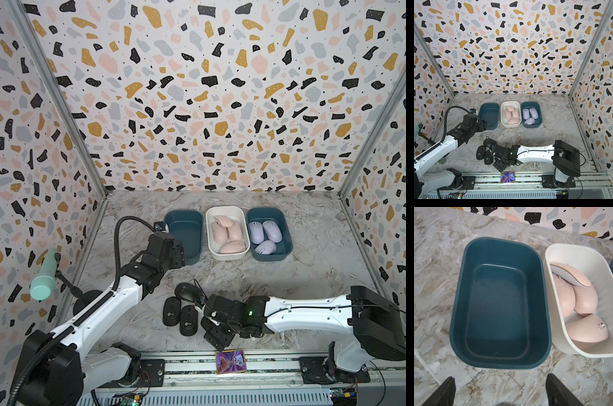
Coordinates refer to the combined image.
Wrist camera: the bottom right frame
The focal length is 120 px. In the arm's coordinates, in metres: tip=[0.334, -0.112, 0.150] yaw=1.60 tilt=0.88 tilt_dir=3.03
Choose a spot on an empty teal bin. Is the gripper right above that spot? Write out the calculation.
Empty teal bin: at (458, 307)
Where the gripper would land: (486, 374)
Error right in the image: about -0.054 m
Error up in the image: about 0.097 m
Image right, in the arm's axes = (cos(yaw), sin(yaw)) = (cos(1.60), sin(1.60)) = (-0.029, 1.000)
Image up, in the arm's axes = (-sin(yaw), cos(yaw)) = (-1.000, -0.029)
Move = error right * image right + error up * image up = -0.054 * (-0.029, 1.000) + 0.097 * (-1.000, -0.029) = (-0.095, -0.057) m
Target = tip + move = (0.334, -0.112) + (-0.095, -0.057) = (0.239, -0.169) m
Length of the move = sqrt((-0.095)^2 + (-0.057)^2) = 0.111 m
Lined up (within 0.02 m)? 0.111 >= 0.02, so no
